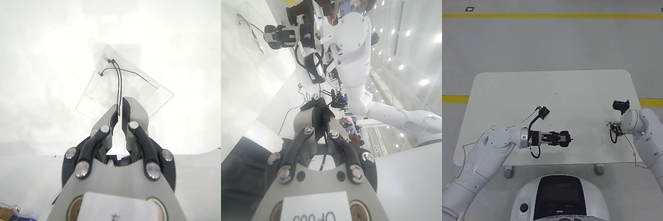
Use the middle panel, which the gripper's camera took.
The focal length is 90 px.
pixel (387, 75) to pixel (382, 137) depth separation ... 0.90 metres
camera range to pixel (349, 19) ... 0.21 metres
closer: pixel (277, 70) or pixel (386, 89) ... Pixel (277, 70)
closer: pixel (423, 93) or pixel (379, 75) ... Pixel (423, 93)
